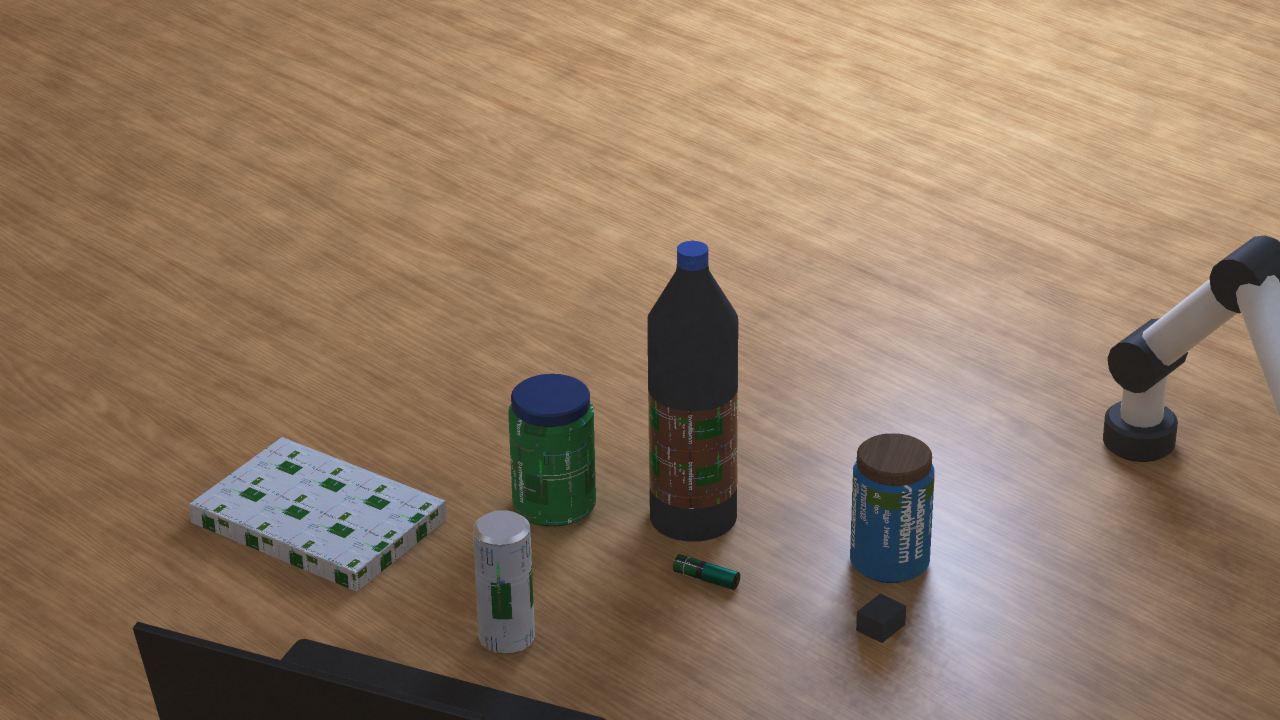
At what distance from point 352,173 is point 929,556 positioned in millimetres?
1055

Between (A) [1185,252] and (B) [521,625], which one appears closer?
(B) [521,625]

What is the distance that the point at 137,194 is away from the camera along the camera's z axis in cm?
332.7

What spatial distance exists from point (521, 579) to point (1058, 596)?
526mm

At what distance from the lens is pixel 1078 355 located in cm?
298.3

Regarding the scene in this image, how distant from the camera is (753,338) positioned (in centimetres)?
302.2

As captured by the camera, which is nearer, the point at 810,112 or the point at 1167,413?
the point at 1167,413

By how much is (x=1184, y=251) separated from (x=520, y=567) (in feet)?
3.480

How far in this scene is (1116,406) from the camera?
9.287 ft

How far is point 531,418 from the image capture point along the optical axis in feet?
8.706

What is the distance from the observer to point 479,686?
8.161 feet

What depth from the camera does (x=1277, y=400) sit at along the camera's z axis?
253.1cm

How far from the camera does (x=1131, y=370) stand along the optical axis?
9.046 ft

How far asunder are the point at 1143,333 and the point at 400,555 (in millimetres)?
786

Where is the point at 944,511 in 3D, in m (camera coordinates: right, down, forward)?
(0.308, 0.153, 2.734)

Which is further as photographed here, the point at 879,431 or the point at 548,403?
the point at 879,431

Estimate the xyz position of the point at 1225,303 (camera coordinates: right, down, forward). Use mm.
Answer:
(572, -55, 2641)

